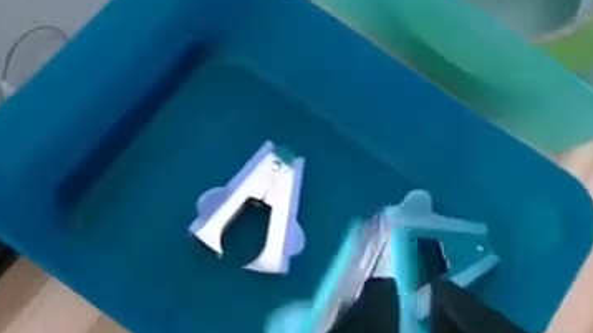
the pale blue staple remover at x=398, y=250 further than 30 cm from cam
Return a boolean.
False
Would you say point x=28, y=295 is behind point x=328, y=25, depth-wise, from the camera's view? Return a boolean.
True
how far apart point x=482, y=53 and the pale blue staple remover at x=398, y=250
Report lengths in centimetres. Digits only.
10.2
